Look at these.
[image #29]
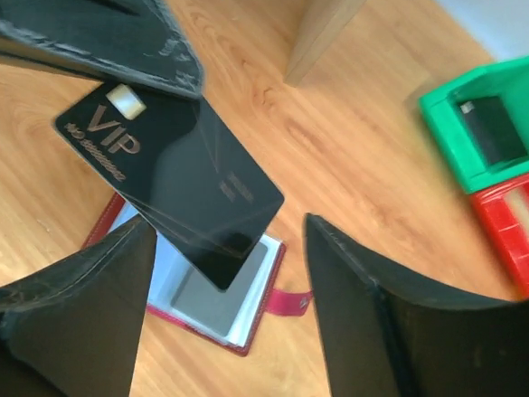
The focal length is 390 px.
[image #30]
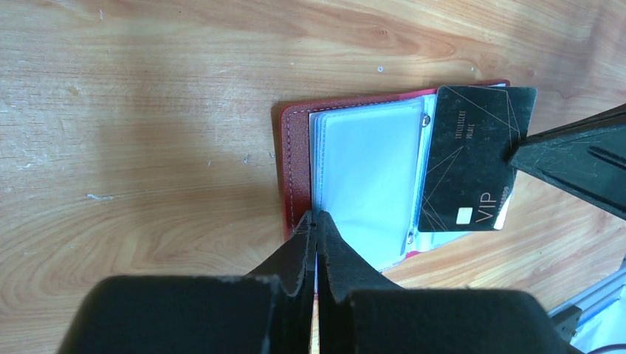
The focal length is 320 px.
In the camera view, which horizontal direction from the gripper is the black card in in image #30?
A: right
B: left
A
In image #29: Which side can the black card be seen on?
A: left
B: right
A
